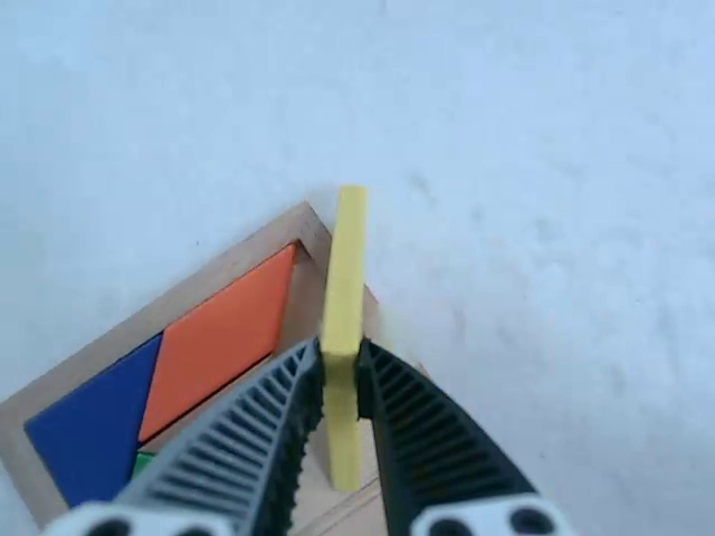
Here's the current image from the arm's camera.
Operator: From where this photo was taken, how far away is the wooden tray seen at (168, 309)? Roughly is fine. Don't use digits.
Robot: sixteen centimetres
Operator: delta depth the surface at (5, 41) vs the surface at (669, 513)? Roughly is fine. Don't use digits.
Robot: three centimetres
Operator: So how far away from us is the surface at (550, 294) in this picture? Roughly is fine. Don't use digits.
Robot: seventeen centimetres
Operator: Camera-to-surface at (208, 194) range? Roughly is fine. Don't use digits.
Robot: seventeen centimetres
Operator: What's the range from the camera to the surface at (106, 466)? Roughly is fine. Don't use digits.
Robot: fifteen centimetres
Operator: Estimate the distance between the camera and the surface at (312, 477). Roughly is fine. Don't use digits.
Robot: sixteen centimetres
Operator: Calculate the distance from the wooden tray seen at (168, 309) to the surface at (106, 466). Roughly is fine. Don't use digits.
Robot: five centimetres
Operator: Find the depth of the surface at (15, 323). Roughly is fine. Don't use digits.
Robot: seventeen centimetres
